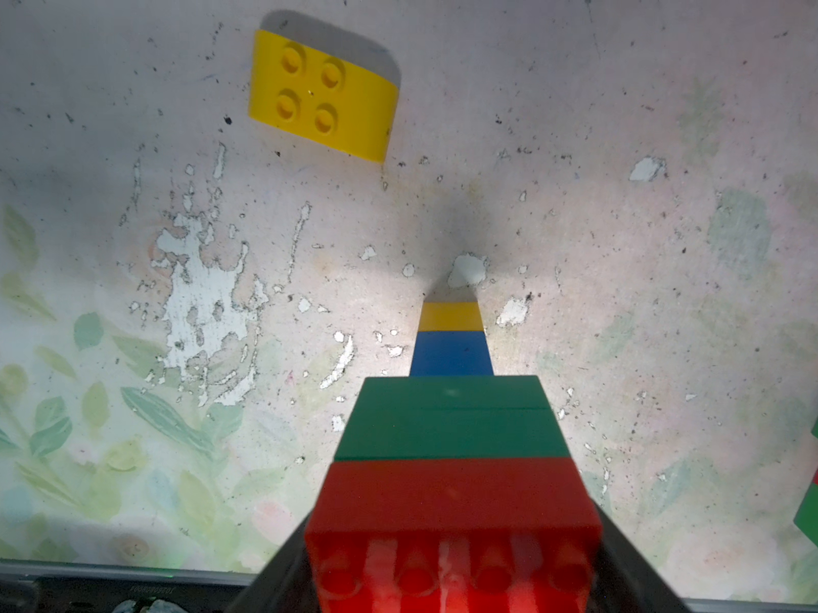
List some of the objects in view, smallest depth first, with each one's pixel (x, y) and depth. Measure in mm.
- red toy block: [474, 535]; 64 mm
- green toy block: [463, 417]; 89 mm
- yellow toy block: [297, 89]; 137 mm
- yellow toy block: [435, 316]; 172 mm

